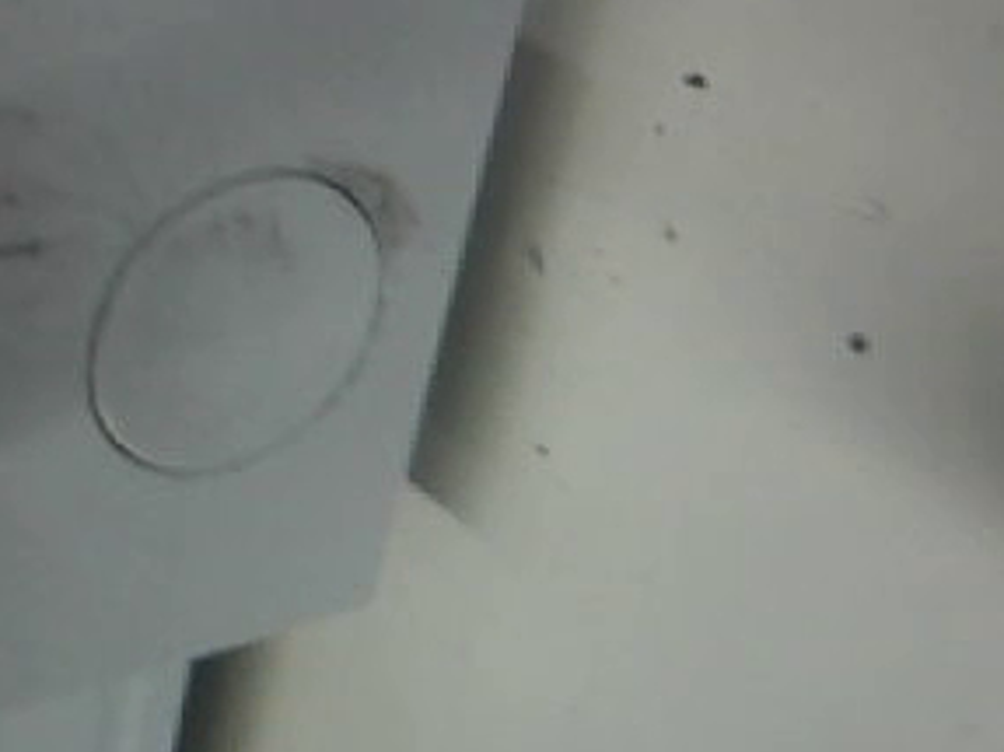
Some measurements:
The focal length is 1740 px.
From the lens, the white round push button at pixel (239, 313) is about 17.9 cm away.
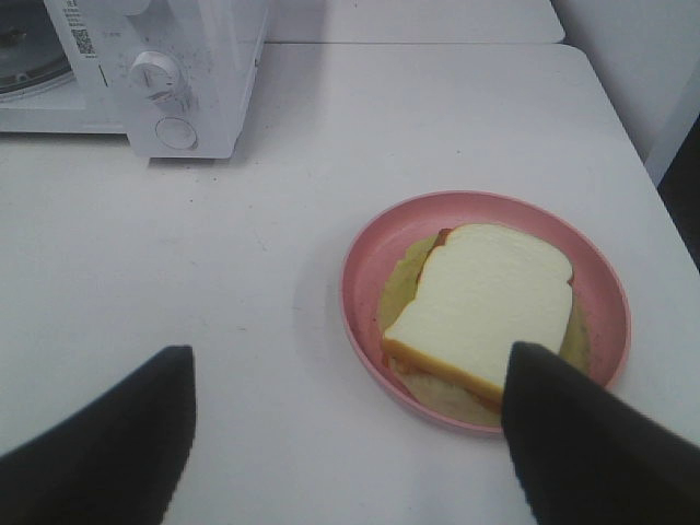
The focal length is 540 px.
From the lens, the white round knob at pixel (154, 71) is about 43.4 cm away.
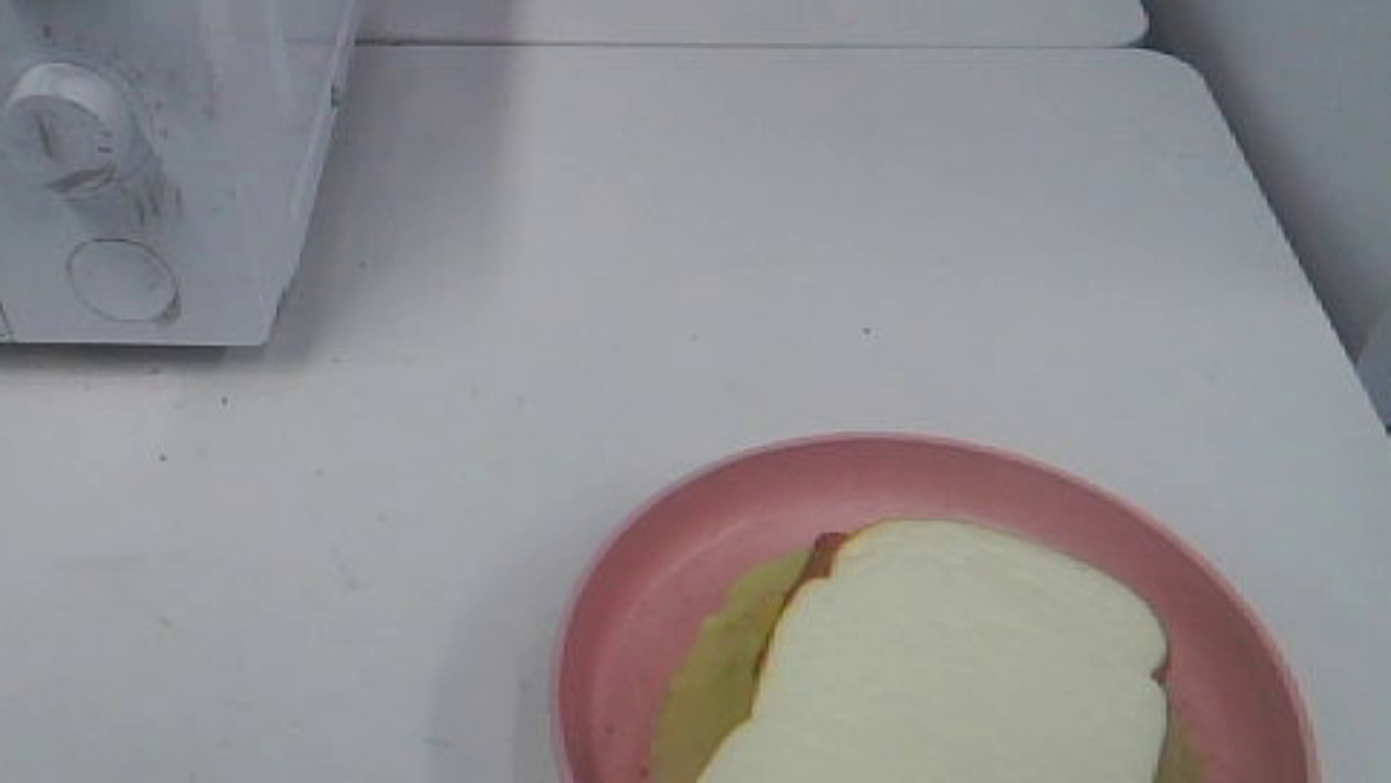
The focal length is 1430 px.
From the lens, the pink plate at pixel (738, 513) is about 46.4 cm away.
